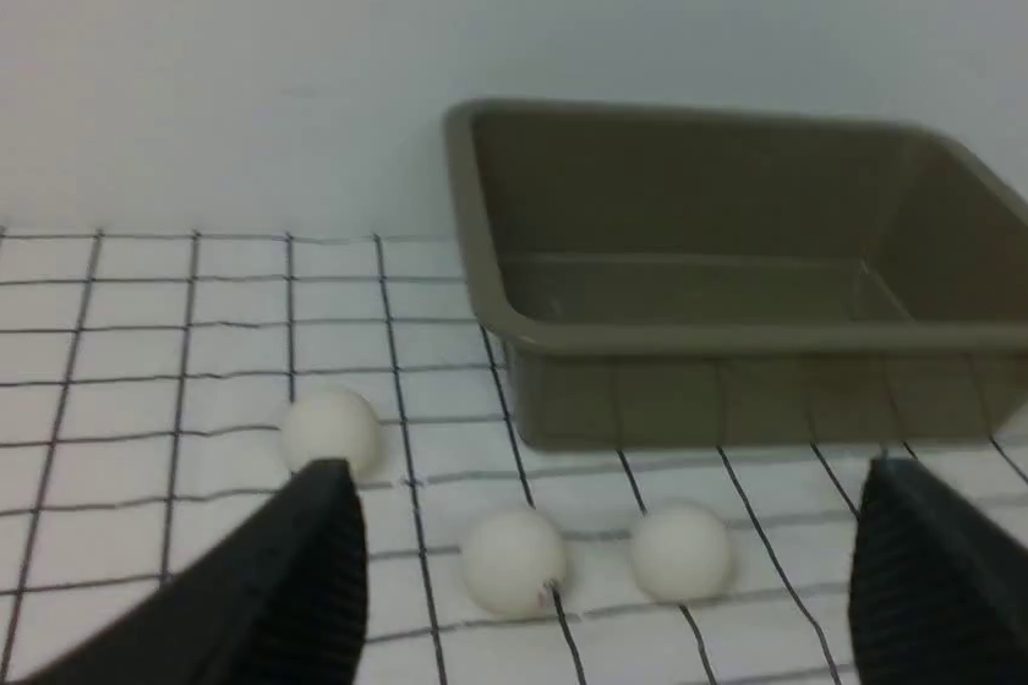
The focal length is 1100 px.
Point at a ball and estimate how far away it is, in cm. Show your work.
Location: (679, 546)
Opposite edges: (630, 562), (730, 546)
Size in pixels = √((730 − 630)² + (562 − 546)²) = 101 px
Physical size ≈ 4.0 cm
Depth = focal length × physical size ÷ size in pixels = 1100 × 4.0 ÷ 101 = 43.6 cm
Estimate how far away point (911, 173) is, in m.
0.656
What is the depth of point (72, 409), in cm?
48.0
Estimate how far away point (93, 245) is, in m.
0.585
